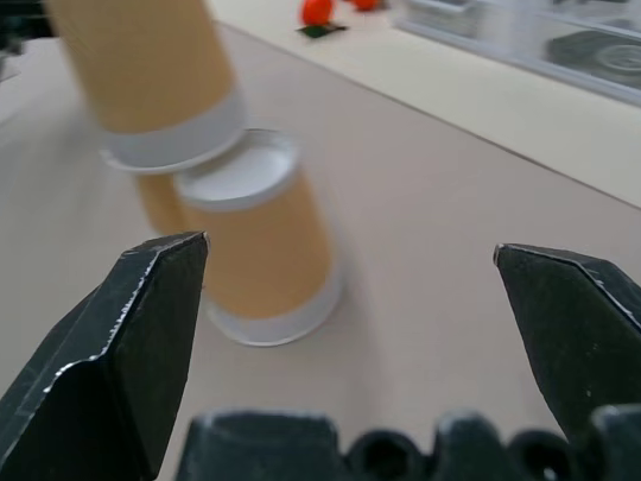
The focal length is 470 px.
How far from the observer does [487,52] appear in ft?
1.375

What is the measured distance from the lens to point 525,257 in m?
0.092

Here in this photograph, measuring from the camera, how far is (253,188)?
0.180 meters

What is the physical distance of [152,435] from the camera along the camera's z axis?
6.8 cm

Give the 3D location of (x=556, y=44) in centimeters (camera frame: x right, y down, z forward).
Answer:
(18.7, -15.5, 36.5)

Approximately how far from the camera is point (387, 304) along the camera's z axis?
236 millimetres

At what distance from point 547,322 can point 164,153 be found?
15.6 cm

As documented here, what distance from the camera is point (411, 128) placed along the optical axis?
351 millimetres

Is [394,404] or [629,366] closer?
[629,366]

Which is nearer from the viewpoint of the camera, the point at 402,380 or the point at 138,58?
the point at 138,58

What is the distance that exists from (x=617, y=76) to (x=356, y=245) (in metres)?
0.243

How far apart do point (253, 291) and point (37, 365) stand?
147 mm

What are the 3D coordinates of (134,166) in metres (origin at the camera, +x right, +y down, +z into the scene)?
(-0.078, -0.031, 0.196)

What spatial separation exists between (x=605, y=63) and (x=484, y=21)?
0.112 m

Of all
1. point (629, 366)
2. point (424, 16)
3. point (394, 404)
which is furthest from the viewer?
point (424, 16)

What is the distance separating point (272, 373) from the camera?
0.216m

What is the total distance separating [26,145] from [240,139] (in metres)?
0.291

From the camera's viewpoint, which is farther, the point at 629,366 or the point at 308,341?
the point at 308,341

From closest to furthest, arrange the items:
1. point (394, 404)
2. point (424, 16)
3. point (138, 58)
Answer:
point (138, 58) < point (394, 404) < point (424, 16)

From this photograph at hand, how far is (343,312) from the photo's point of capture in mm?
236

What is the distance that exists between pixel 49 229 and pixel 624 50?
417mm

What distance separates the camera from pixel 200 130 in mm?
187

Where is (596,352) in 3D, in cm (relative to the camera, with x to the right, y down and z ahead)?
(4.1, 1.6, 7.0)
